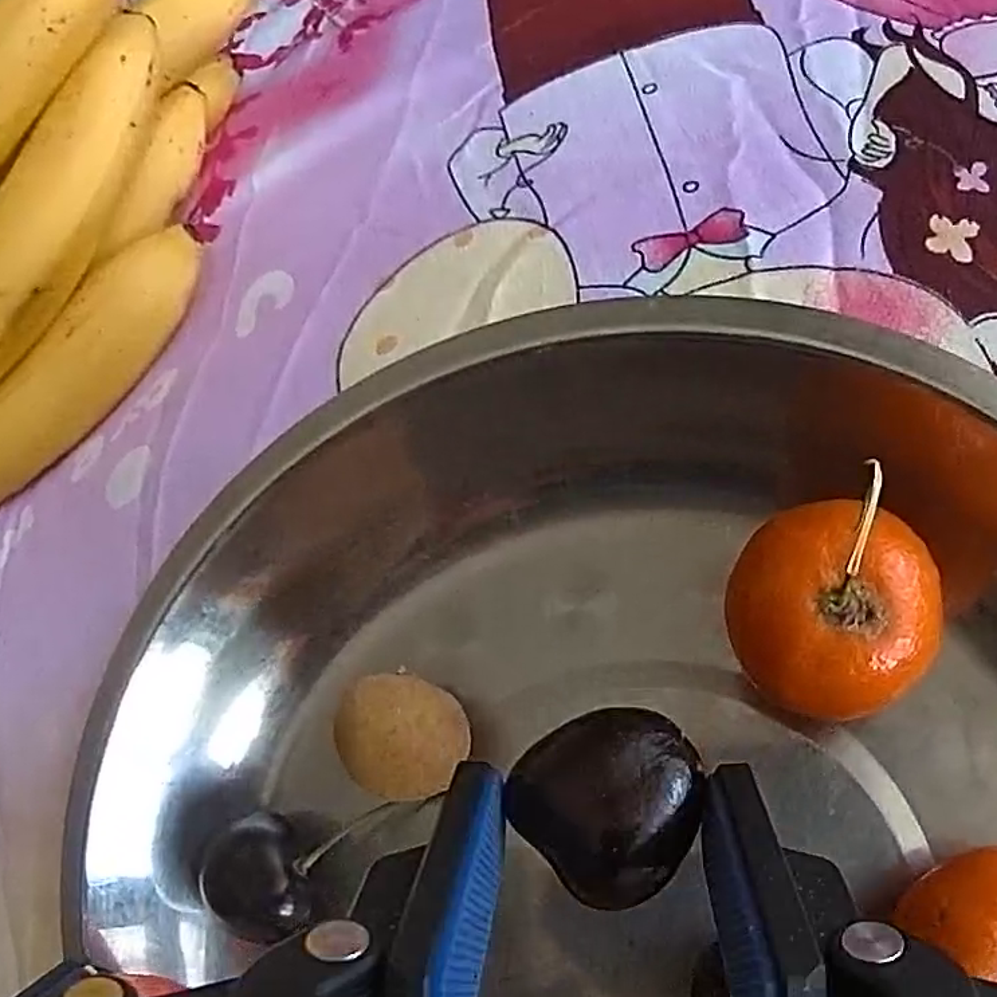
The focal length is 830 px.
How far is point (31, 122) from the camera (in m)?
0.173
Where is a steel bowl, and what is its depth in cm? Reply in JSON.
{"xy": [522, 515], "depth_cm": 17.0}
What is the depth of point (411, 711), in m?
0.148
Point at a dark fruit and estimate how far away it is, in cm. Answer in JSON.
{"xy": [612, 795], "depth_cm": 11.4}
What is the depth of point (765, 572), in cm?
13.2
